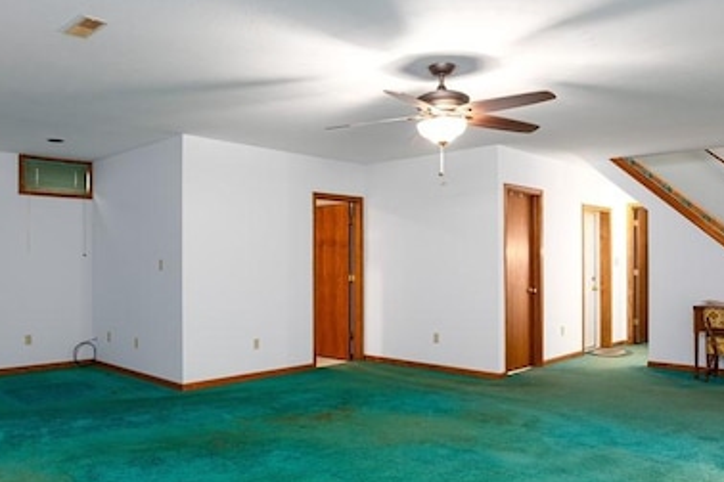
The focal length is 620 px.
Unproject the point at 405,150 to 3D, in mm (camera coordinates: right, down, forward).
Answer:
(460, -1005, 7015)

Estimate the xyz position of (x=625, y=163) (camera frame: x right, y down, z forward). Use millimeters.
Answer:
(3169, -925, 7875)

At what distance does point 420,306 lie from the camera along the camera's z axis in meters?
7.47

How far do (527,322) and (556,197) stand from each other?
1636mm

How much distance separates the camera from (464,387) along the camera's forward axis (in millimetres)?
6283

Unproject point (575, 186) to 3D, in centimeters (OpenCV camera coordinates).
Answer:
(275, -69, 835)

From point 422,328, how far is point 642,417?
2.77 meters

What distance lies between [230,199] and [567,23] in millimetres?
3982

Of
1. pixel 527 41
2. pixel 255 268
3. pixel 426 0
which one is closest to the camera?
pixel 426 0

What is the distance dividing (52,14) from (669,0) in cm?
301

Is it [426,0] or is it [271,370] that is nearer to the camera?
[426,0]

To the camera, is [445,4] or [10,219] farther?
[10,219]

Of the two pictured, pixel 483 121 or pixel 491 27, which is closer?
pixel 491 27

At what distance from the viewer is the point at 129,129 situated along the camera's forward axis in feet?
18.8

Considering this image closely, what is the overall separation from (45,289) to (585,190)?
702cm

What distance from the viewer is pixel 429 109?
13.0 ft

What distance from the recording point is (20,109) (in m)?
4.90

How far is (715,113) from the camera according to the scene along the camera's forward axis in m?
5.55

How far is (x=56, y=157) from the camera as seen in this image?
7.17 meters

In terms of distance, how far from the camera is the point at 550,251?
7.80 m

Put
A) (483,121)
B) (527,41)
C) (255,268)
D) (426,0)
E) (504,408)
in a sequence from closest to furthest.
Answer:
(426,0), (527,41), (483,121), (504,408), (255,268)

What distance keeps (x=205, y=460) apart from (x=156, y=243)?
3.10 m

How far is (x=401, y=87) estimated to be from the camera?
4479 millimetres
